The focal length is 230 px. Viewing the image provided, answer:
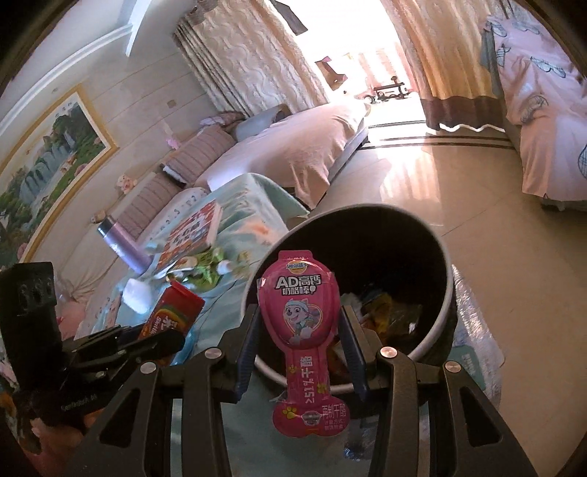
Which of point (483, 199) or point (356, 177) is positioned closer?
point (483, 199)

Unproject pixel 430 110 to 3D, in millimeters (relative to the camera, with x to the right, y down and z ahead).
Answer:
(935, -1002, 1167)

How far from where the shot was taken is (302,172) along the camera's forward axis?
103.7 cm

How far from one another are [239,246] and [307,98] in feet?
6.31

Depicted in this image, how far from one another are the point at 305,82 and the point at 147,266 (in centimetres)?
189.6

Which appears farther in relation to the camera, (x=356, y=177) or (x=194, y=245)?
(x=356, y=177)

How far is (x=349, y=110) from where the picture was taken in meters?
1.28

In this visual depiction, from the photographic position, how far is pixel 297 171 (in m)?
1.02

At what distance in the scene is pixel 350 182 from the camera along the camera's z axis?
4.127ft

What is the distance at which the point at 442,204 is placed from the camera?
0.82 meters

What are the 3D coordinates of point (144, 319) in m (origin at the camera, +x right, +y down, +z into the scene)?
(-0.311, 0.137, 0.365)

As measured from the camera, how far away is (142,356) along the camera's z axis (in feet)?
0.35

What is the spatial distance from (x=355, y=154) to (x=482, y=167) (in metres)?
0.91

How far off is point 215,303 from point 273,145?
114.1cm

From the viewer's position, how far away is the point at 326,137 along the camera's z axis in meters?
1.15

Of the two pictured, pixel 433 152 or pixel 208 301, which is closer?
pixel 208 301

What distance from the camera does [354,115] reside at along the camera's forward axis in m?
1.30

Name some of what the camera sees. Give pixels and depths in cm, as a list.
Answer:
- pink cheese-stick wrapper (299,319): 10.4 cm
